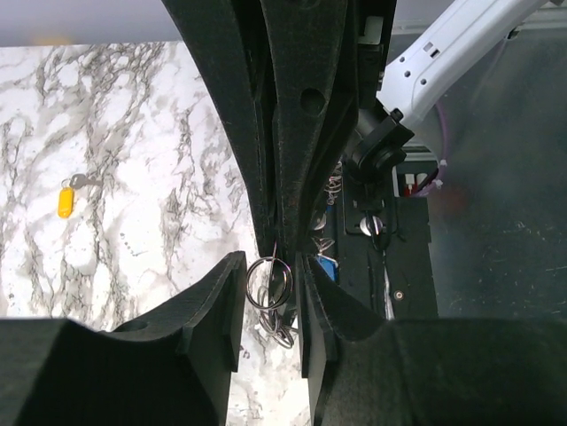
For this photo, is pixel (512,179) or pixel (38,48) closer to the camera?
pixel (512,179)
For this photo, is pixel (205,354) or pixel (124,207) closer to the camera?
pixel (205,354)
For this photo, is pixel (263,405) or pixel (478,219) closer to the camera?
pixel (263,405)
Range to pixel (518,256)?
45.3 centimetres
